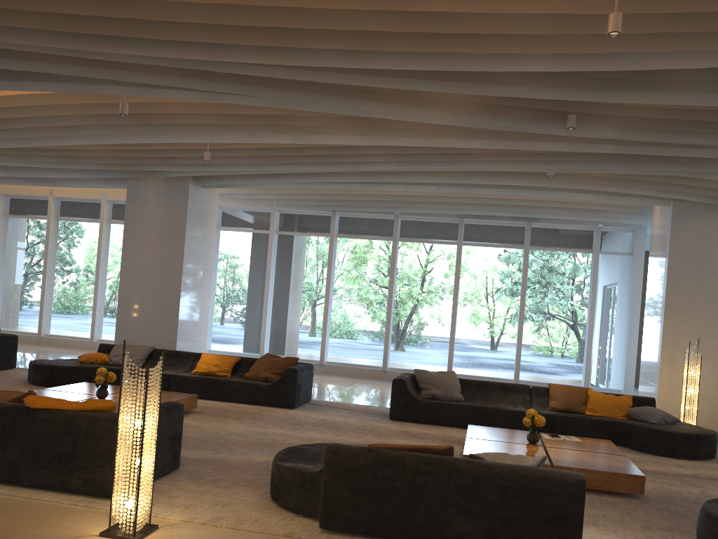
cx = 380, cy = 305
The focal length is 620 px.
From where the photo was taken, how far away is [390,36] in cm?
500

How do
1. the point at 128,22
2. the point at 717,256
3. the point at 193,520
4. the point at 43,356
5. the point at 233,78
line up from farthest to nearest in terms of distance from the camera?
the point at 43,356 → the point at 717,256 → the point at 233,78 → the point at 128,22 → the point at 193,520

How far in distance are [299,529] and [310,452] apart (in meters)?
0.89

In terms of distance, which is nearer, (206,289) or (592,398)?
(592,398)

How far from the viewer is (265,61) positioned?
17.3 feet

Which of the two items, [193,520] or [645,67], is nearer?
[193,520]

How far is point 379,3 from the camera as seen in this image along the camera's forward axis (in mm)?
4675

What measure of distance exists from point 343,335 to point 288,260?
2078 millimetres

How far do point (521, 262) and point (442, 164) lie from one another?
4.98 meters

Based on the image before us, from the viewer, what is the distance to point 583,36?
476cm

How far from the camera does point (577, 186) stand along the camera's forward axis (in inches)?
361

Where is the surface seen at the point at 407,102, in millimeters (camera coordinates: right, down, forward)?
(275, -2048, 6290)

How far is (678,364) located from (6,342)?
10815 mm

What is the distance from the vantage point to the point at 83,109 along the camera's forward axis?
822 centimetres

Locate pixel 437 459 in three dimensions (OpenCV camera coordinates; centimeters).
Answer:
(37, 99, 400)

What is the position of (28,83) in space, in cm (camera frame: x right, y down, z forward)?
(-373, -234, 658)

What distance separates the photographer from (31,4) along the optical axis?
4.98 m

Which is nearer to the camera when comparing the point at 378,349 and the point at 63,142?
the point at 63,142

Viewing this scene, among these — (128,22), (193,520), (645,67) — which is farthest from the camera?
(128,22)

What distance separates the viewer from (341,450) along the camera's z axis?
13.4ft

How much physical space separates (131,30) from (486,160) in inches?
185

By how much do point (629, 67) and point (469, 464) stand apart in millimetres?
3262

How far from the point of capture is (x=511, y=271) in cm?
1302
